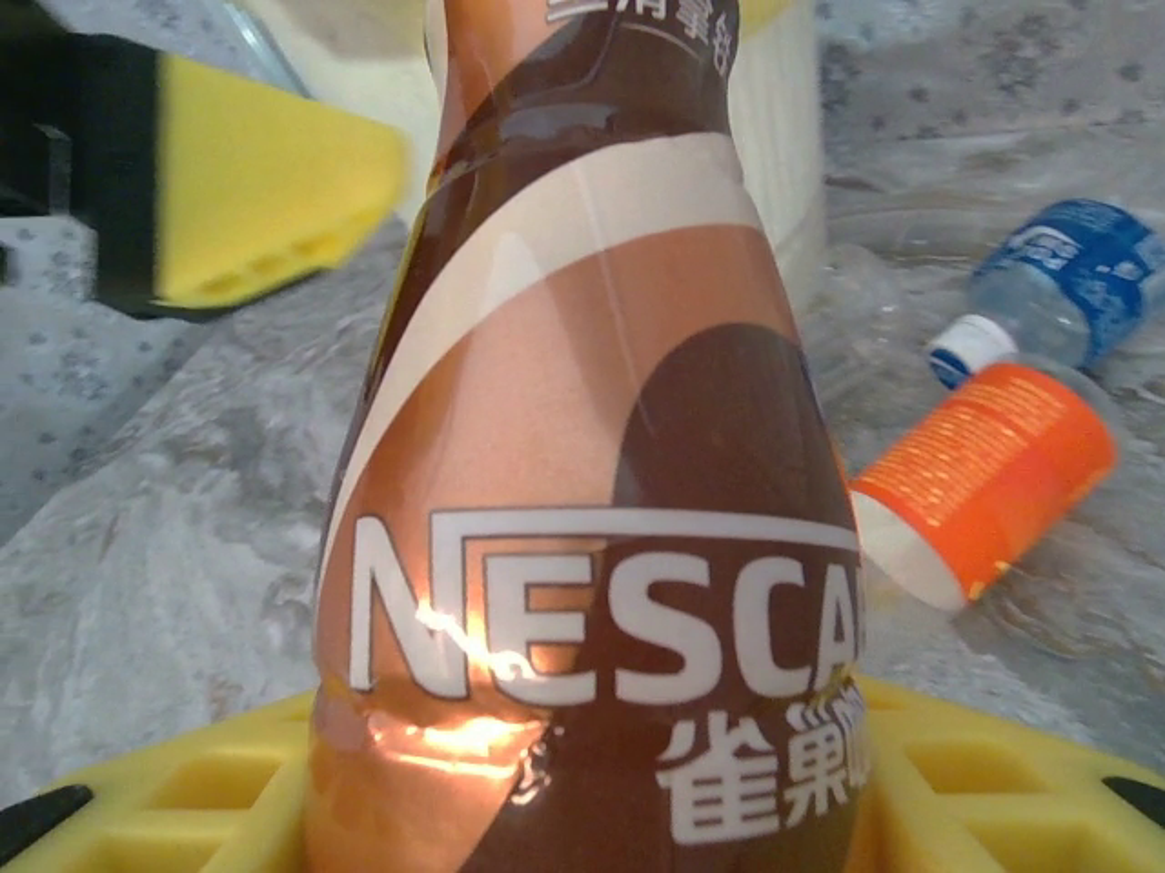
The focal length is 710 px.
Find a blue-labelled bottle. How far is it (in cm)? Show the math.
Location: (1074, 273)
Edges: (994, 252), (1101, 359)
Span in pixels = sqrt((1101 - 994)^2 + (359 - 252)^2) = 151 px
Actual span ≈ 6.2 cm
Depth = focal length * actual span / span in pixels = 710 * 6.2 / 151 = 29.2 cm
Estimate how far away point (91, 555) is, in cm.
49.7
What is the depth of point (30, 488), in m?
0.615
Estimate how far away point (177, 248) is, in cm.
16.0
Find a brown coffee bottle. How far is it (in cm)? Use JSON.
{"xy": [601, 455], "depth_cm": 5.4}
